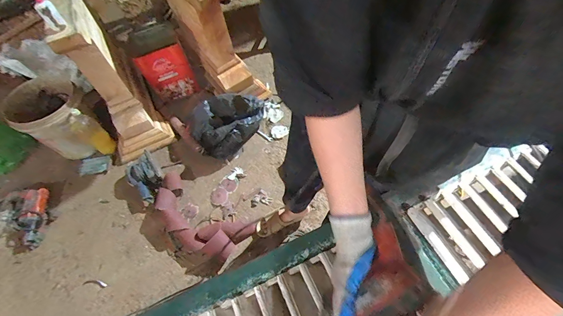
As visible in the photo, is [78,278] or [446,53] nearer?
[446,53]

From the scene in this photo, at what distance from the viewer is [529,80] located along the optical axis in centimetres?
16.8

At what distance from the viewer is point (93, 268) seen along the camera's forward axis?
1.240 meters

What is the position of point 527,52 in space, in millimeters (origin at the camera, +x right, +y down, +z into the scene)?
(135, -58, 153)

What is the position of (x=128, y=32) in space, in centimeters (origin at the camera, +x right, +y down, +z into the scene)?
(-122.1, -100.2, 223.2)

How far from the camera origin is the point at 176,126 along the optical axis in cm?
169.4

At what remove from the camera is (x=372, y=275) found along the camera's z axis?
1.242 feet

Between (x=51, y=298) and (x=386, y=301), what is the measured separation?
57.02 inches

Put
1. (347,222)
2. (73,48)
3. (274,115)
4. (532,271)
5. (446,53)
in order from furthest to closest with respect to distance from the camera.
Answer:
(274,115) → (73,48) → (347,222) → (532,271) → (446,53)

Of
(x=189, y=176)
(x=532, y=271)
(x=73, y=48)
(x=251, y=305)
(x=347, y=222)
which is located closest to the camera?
(x=532, y=271)

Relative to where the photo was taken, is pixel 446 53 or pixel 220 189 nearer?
pixel 446 53

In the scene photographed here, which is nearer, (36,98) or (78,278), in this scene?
(78,278)

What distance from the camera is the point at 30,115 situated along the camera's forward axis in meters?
1.534

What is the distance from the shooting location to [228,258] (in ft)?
3.933

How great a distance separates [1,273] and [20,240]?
0.152 meters

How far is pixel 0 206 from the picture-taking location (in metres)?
1.477

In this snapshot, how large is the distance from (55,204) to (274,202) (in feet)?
3.728

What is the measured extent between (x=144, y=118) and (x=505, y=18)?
1.594 meters

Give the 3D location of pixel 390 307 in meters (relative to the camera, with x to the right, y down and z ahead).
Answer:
(0.139, 0.191, 0.358)

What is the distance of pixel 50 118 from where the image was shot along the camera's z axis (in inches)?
50.50

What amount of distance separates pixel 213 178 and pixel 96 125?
66.4 cm

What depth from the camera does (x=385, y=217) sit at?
415 mm

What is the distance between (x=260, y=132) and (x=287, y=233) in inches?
23.03
